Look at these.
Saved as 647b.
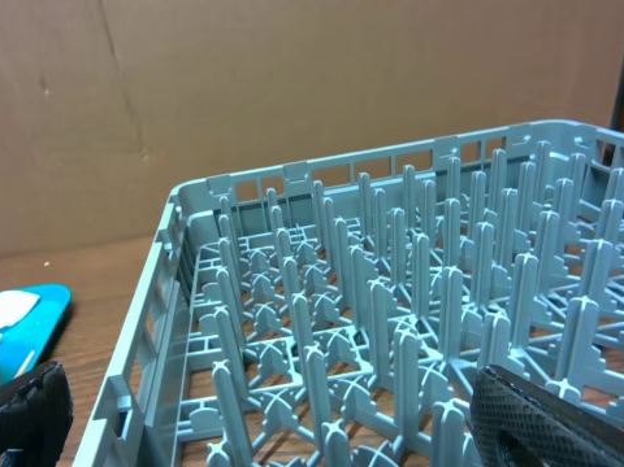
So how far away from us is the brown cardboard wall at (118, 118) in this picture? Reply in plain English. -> From the viewpoint of this photo, the brown cardboard wall at (118, 118) is 0.544m away.
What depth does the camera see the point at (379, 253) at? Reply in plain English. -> The point at (379, 253) is at a depth of 0.469m.
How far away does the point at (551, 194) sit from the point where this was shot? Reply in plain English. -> The camera is separated from the point at (551, 194) by 0.525m.
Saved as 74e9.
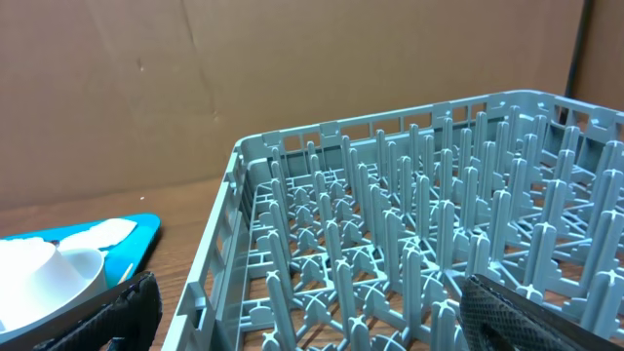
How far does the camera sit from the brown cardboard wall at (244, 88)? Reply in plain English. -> The depth of the brown cardboard wall at (244, 88) is 0.573m.
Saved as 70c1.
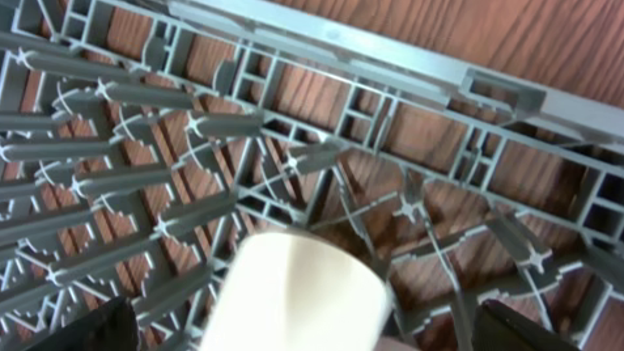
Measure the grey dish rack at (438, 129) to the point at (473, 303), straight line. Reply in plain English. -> Taking depth into account, the grey dish rack at (438, 129) and the point at (473, 303) are 0.102m apart.
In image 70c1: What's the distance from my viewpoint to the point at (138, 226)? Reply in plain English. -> In camera coordinates, the point at (138, 226) has a depth of 0.299m.
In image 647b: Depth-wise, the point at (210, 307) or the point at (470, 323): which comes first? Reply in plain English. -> Looking at the point at (210, 307) and the point at (470, 323), the camera sits closer to the point at (470, 323).
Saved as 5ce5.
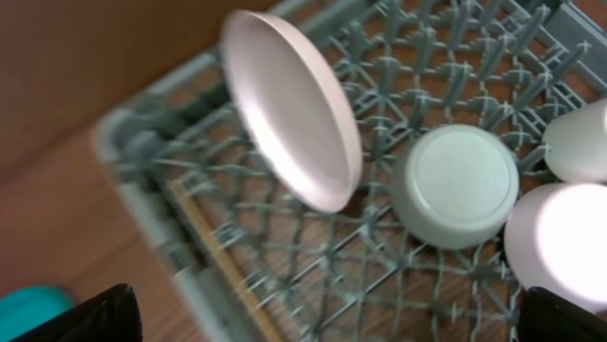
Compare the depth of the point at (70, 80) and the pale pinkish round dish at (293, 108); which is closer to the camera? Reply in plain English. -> When the point at (70, 80) and the pale pinkish round dish at (293, 108) are compared by distance to the camera, the closer is the pale pinkish round dish at (293, 108).
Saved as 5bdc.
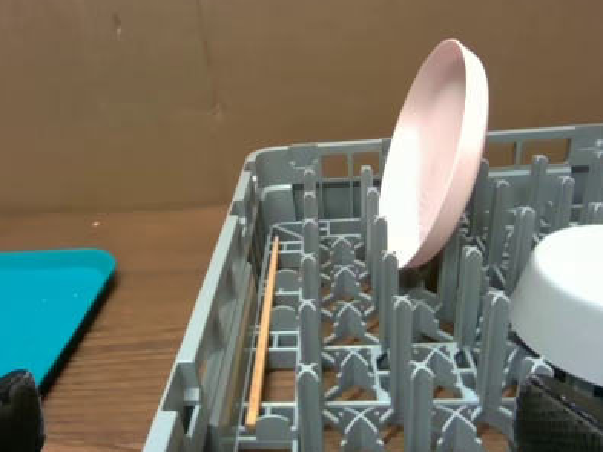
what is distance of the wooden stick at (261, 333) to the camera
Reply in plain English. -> The wooden stick at (261, 333) appears at a camera distance of 0.371m.
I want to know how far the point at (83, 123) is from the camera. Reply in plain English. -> The estimated depth of the point at (83, 123) from the camera is 0.609m.
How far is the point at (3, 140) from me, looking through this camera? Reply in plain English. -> The estimated depth of the point at (3, 140) from the camera is 0.627m.
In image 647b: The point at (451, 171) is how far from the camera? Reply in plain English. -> The distance between the camera and the point at (451, 171) comes out to 0.511m.
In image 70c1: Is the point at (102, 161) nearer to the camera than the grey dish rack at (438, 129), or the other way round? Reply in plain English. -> Between the grey dish rack at (438, 129) and the point at (102, 161), the lens is nearest to the grey dish rack at (438, 129).
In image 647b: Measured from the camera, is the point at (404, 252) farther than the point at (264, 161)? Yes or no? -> No.
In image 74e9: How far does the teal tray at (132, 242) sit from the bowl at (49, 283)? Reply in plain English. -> The distance of the bowl at (49, 283) from the teal tray at (132, 242) is about 0.151m.
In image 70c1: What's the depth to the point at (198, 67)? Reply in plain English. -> The point at (198, 67) lies at roughly 0.281m from the camera.
